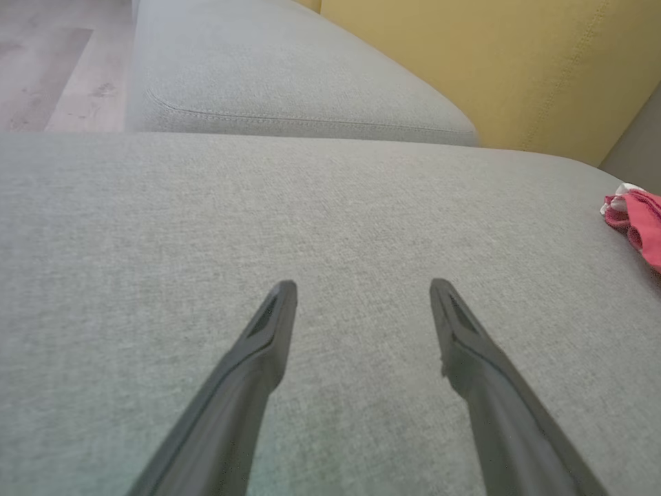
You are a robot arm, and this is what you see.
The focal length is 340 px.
Question: the depth at the spot at pixel (237,309) (inches)? Leave out the unit.
Answer: 5

Question: the depth at the spot at pixel (209,88) (inches)? Leave out the unit.
Answer: 17

Question: the depth at the spot at pixel (195,165) (inches)? Leave out the unit.
Answer: 9

Question: the depth at the spot at pixel (218,353) (inches)? Leave out the unit.
Answer: 5

Question: the depth at the spot at pixel (562,399) (inches)? Leave out the unit.
Answer: 5

